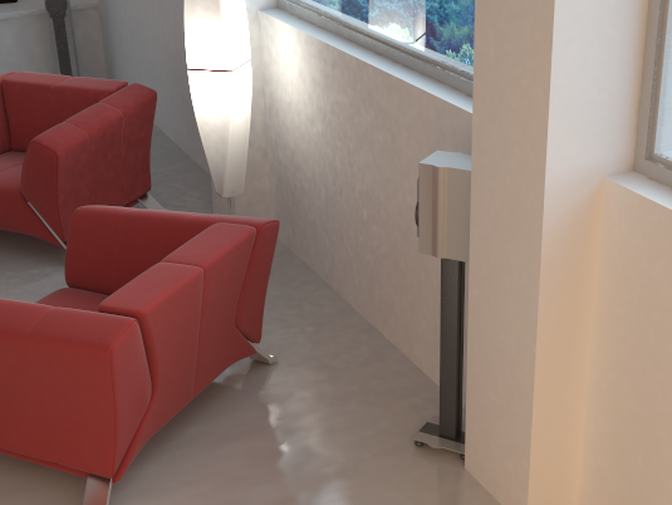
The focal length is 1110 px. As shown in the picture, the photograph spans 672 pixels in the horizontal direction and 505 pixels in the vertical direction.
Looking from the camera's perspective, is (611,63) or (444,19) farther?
(444,19)

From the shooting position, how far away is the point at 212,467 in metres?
4.06

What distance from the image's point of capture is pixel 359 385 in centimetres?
457

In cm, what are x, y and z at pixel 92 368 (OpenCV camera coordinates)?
(-78, 37, 354)

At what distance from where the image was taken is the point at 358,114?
15.6 ft

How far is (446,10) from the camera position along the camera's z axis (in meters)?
4.17

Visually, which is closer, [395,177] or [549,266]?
[549,266]

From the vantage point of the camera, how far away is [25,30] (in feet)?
28.8

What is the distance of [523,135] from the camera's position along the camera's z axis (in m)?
3.24

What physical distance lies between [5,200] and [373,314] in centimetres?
210

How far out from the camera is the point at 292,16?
214 inches

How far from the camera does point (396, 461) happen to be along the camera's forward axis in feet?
13.3

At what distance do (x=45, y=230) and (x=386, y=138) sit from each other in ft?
6.92

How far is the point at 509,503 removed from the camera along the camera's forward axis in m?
3.75

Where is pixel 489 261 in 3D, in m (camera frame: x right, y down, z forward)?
(0.49, 0.03, 3.56)

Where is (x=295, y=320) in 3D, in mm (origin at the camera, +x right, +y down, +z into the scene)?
(-186, 316, 5120)

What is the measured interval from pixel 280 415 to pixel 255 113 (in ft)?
6.51

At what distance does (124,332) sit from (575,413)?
1.47m

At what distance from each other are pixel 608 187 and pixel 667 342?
1.55 feet

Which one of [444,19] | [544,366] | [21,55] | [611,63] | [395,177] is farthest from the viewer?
[21,55]

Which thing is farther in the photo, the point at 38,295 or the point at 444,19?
the point at 38,295

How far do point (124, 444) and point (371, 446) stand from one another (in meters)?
0.94

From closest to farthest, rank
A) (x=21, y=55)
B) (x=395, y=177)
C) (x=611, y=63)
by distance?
(x=611, y=63) < (x=395, y=177) < (x=21, y=55)
